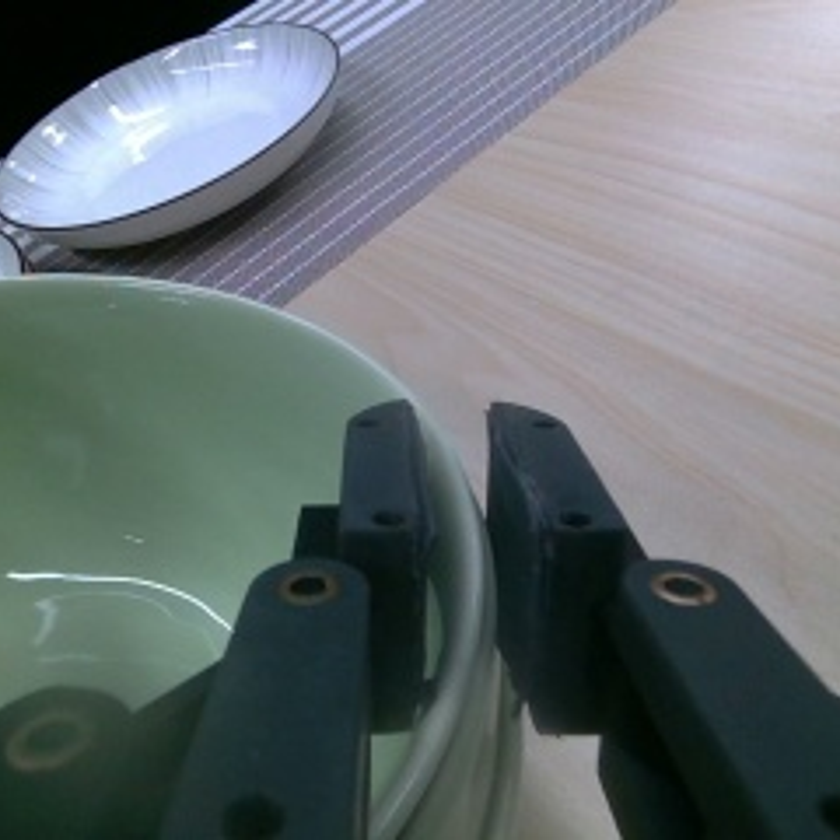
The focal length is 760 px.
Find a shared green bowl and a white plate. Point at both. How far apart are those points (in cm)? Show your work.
Shared green bowl: pixel (54, 460), depth ≈ 17.4 cm
White plate: pixel (180, 131), depth ≈ 42.9 cm
Offset across the image ≈ 17.6 cm
Depth offset = 42.9 - 17.4 = 25.5 cm
Total distance = √(offset across the image² + depth offset²) = √(17.6² + 25.5²) = 31.0 cm
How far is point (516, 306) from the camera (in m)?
0.256
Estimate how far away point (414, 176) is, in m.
0.328
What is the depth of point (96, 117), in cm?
42.5
